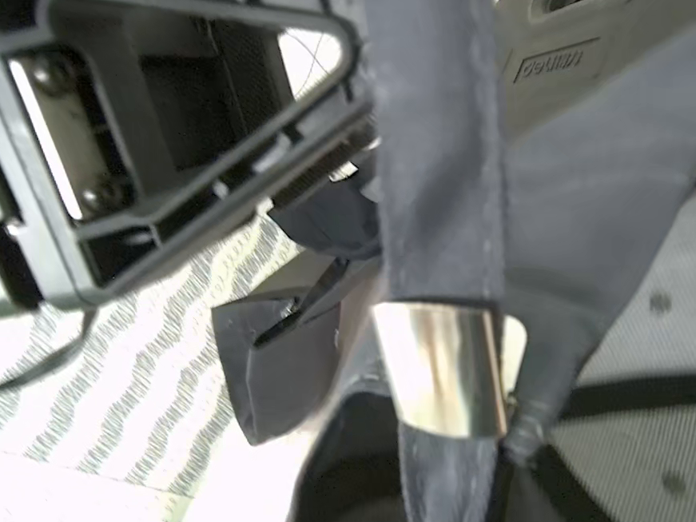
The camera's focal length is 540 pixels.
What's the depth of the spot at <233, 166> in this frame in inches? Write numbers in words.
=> five inches
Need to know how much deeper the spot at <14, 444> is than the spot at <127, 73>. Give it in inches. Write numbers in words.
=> twenty-two inches
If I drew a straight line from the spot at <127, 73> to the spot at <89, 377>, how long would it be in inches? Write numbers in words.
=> twenty-six inches
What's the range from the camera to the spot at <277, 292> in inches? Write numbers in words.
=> twenty-three inches
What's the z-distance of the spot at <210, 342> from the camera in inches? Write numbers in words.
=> twenty-nine inches
